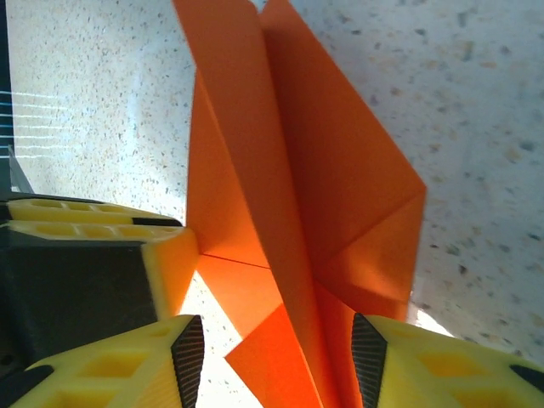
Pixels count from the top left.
The surface at (511, 70) appears at a camera distance of 7.8 centimeters.
The surface at (436, 128) is at a depth of 9.2 centimeters.
From where the picture was taken, the surface at (435, 229) is about 9.5 centimeters away.
From where the picture was taken, the surface at (473, 139) is about 8.6 centimeters away.
The surface at (487, 65) has a depth from the camera of 8.2 centimeters.
